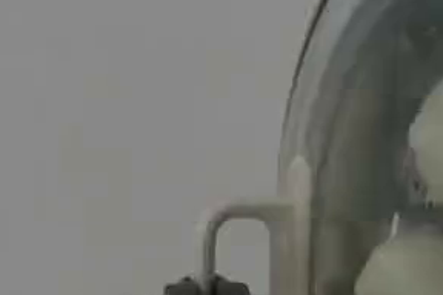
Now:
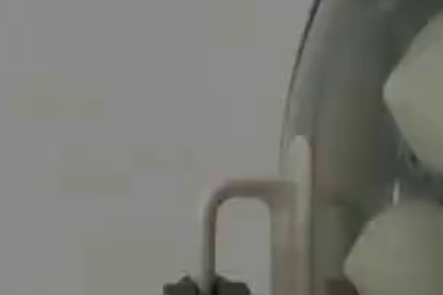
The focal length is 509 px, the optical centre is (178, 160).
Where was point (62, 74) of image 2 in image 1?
[61, 81]
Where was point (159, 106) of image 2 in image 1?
[158, 117]
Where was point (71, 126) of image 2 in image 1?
[69, 134]
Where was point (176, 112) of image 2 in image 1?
[174, 124]
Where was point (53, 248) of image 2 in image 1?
[47, 255]
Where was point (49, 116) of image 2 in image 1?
[48, 122]
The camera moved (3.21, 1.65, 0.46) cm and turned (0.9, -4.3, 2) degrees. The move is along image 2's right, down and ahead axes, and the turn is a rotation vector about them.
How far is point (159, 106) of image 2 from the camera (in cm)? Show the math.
In image 1: (158, 117)
Lens distortion: small
With the camera's turn undone = (158, 117) rotated by (-0.9, 4.3, -2) degrees = (195, 125)
Parallax in x = 195 − 159 = 36 px
Pixels from centre = 195 − 178 = 17 px
Depth = (focal length × move right − pixels from centre × move ahead) / parallax = (509 × 3.21 − 17 × 0.46) / 36 = (1633.89 − 7.82) / 36 = 1626.07 / 36 = 45.2 cm
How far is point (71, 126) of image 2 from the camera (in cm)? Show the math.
In image 1: (69, 134)
Lens distortion: small
With the camera's turn undone = (69, 134) rotated by (-0.9, 4.3, -2) degrees = (108, 145)
Parallax in x = 108 − 71 = 37 px
Pixels from centre = 108 − 178 = -70 px
Depth = (focal length × move right − pixels from centre × move ahead) / parallax = (509 × 3.21 − (-70) × 0.46) / 37 = (1633.89 − (-32.2)) / 37 = 1666.09 / 37 = 45.0 cm
